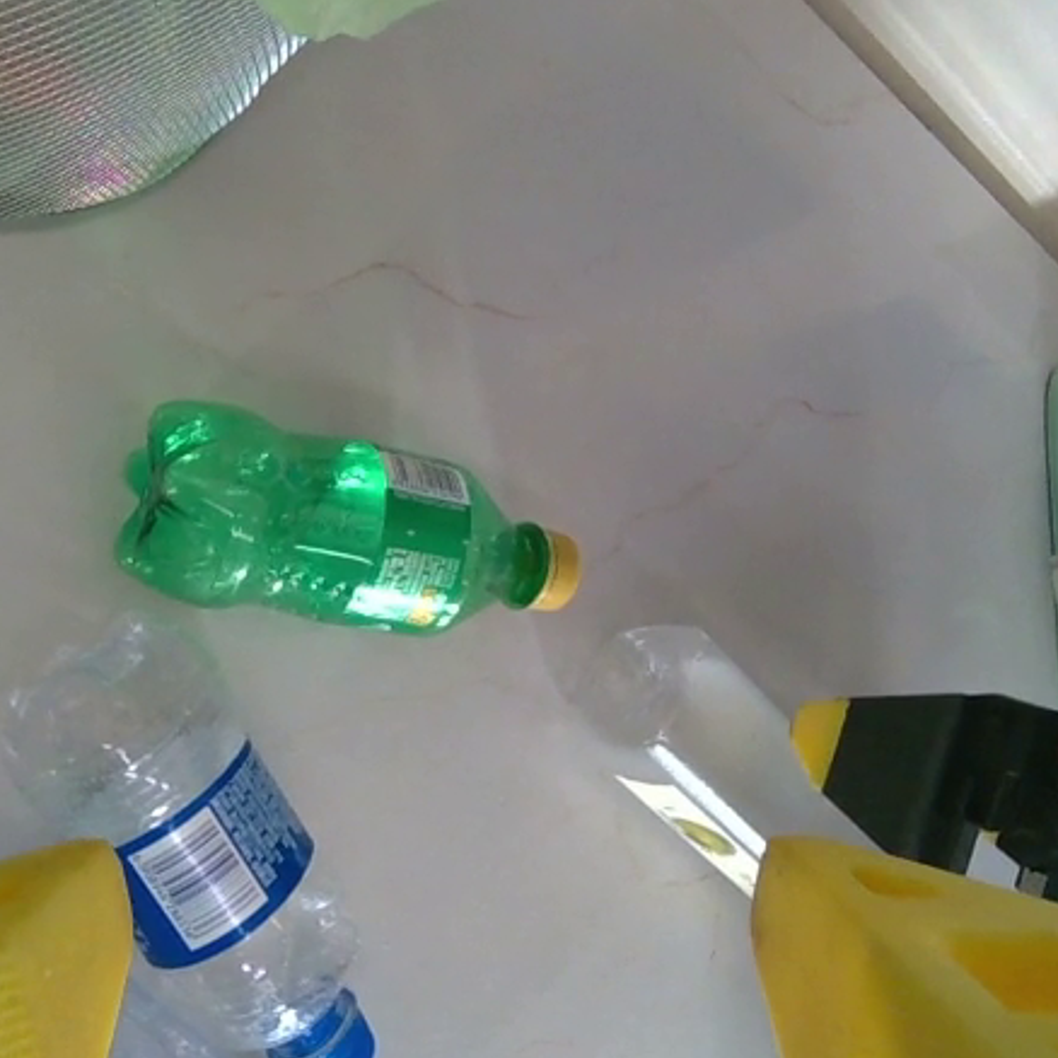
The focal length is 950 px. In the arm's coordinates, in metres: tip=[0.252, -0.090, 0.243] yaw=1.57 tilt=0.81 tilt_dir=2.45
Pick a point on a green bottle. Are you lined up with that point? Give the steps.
Green bottle: at (315, 537)
Going straight down, the gripper lands at: (36, 754)
Offset right in the picture: about 0.072 m
Offset up in the picture: about 0.061 m
Picture right, in the arm's axes = (cos(yaw), sin(yaw)) = (cos(1.57), sin(1.57)) = (0.001, 1.000)
Picture up, in the arm's axes = (-sin(yaw), cos(yaw)) = (-1.000, 0.001)
Move = offset right * picture right + offset up * picture up = 0.072 * (0.001, 1.000) + 0.061 * (-1.000, 0.001) = (-0.061, 0.072) m
Target = tip + move = (0.252, -0.090) + (-0.061, 0.072) = (0.191, -0.018) m
Length of the move = sqrt((-0.061)^2 + 0.072^2) = 0.094 m
Lined up (within 0.02 m)? 0.094 >= 0.02, so no
